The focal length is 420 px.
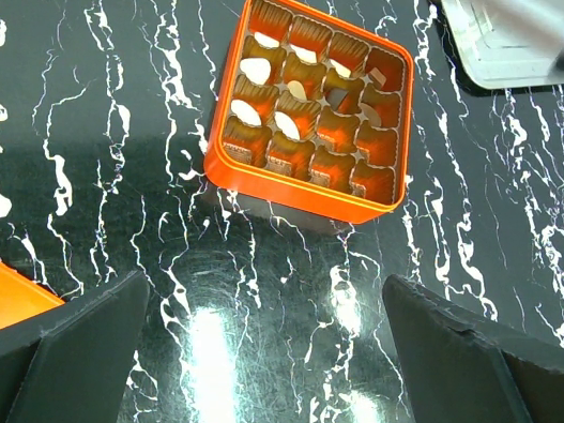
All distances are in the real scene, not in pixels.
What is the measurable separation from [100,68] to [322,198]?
0.237 m

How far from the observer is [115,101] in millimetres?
381

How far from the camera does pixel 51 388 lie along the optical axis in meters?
0.080

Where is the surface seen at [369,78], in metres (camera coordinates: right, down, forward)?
(0.088, -0.133, 0.429)

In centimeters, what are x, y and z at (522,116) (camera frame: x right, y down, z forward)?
(32.6, -12.9, 57.6)

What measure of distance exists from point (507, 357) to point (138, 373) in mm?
315

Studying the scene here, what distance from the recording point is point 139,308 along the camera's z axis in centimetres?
14.0

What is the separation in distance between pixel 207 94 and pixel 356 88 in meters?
0.152

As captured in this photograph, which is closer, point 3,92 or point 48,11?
point 3,92

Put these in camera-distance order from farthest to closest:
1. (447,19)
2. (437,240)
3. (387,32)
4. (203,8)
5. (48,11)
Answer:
(447,19) > (387,32) > (437,240) > (203,8) > (48,11)

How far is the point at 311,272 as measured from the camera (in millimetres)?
407

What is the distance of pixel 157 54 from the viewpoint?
408mm

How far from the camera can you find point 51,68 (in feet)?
1.207

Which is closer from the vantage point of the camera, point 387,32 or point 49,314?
point 49,314

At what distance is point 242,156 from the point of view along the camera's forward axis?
1.333 feet

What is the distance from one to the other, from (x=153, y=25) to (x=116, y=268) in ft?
0.792

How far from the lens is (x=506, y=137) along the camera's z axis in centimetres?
55.4

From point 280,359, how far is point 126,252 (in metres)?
0.167

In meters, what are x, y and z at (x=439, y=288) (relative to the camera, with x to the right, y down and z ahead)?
(0.172, 0.085, 0.456)

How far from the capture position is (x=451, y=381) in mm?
100

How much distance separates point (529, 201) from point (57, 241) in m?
0.542

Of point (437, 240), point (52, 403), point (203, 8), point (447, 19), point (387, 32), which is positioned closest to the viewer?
point (52, 403)

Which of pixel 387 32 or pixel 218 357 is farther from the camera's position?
pixel 387 32
